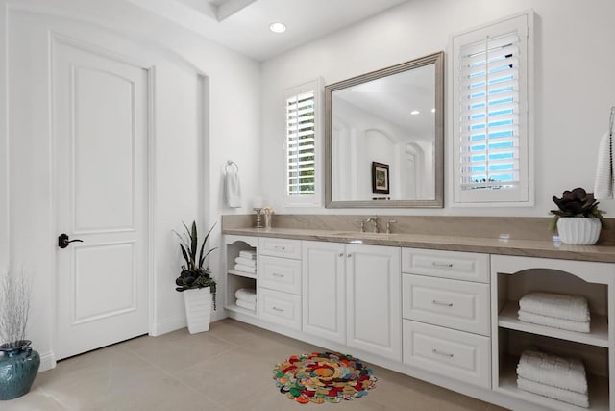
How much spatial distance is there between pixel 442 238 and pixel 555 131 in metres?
0.96

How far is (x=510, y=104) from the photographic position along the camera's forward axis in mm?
2297

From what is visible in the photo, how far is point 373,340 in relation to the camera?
2416mm

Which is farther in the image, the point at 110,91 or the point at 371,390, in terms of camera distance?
the point at 110,91

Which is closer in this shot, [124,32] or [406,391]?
[406,391]

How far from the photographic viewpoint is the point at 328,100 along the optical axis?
330 cm

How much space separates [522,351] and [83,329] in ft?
10.4

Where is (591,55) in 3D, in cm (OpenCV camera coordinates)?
(170, -90, 208)

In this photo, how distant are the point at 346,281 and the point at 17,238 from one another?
2.26 meters

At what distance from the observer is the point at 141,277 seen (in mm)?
3053

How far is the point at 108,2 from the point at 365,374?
11.0ft

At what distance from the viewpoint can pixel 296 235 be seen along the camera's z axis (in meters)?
2.85

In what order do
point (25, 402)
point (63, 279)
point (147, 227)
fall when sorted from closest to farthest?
point (25, 402), point (63, 279), point (147, 227)

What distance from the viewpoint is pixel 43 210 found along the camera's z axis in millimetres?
2428

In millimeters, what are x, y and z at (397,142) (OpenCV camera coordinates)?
(738, -513, 2850)

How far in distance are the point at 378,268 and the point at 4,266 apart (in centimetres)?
245

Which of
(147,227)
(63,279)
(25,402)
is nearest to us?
(25,402)

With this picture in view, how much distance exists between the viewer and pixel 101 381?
226 centimetres

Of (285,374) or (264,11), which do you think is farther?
(264,11)

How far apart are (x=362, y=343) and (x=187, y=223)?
192 centimetres

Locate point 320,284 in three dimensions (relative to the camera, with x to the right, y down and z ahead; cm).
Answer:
(10, 62, 272)

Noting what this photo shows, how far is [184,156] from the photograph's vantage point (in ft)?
10.8

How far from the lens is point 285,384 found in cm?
222
